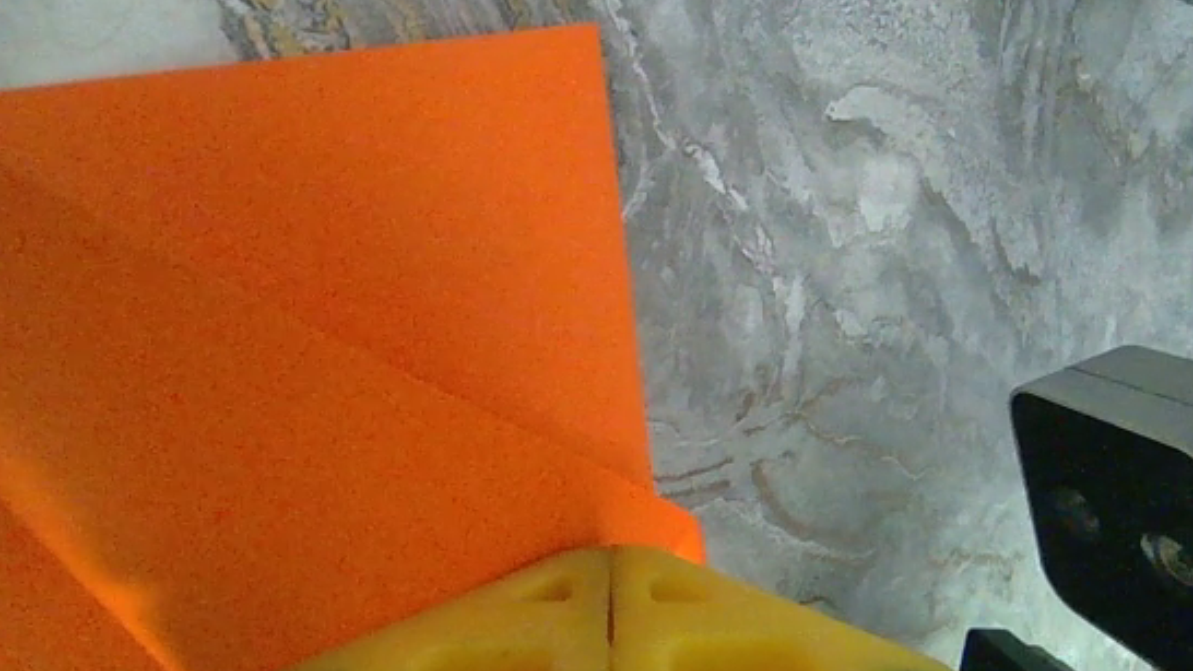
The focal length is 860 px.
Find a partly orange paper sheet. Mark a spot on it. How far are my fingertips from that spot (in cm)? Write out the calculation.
Where the fingertips would meet: at (606, 595), depth ≈ 9.3 cm
Partly orange paper sheet: at (143, 357), depth ≈ 6.0 cm
Forward = object depth - fingertip depth = 6.0 - 9.3 = -3.3 cm
Right of the fingertips ≈ -3.3 cm
Down from the fingertips ≈ -2.9 cm
Straight-line distance = √(forward² + right² + down²) = √((-3.3)² + (-3.3)² + (-2.9)²) = 5.5 cm
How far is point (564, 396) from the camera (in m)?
0.089
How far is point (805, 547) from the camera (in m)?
0.150
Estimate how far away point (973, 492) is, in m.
0.206
